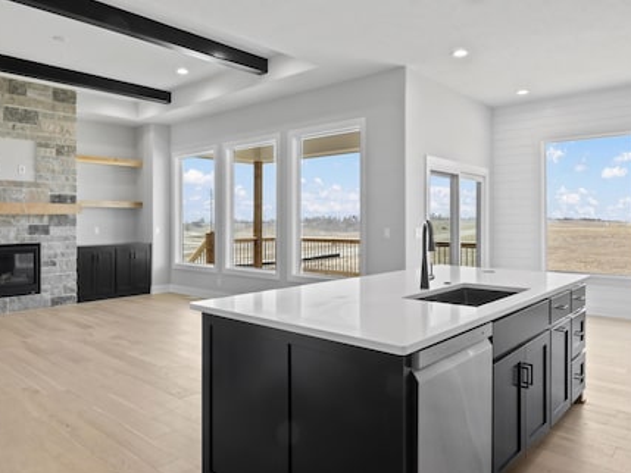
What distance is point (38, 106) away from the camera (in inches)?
275

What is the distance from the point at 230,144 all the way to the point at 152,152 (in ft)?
6.13

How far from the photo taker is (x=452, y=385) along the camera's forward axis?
5.98 ft

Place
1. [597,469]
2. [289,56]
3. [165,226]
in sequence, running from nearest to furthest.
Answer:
1. [597,469]
2. [289,56]
3. [165,226]

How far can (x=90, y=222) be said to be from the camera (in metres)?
8.58

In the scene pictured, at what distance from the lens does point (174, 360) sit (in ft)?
14.8

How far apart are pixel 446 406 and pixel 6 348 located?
188 inches

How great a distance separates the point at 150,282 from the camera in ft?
27.8

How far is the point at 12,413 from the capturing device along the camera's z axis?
3338 millimetres

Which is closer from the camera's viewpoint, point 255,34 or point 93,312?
point 255,34

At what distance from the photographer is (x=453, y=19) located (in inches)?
160

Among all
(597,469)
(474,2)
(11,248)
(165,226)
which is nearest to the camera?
(597,469)

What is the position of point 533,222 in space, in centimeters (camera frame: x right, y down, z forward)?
(312, -21, 696)

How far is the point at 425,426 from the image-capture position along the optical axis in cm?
168

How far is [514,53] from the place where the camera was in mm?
4884

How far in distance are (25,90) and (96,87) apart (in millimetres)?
1104

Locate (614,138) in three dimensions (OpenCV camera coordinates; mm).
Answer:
(3925, -1289, 6317)

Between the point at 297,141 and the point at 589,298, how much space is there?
4.44m

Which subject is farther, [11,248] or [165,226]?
[165,226]

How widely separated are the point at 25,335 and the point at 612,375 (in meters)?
5.81

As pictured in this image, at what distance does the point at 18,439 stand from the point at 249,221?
4853mm

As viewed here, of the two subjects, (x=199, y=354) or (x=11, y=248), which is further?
(x=11, y=248)

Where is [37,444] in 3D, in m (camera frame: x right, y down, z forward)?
(-1.60, 1.19, 2.90)
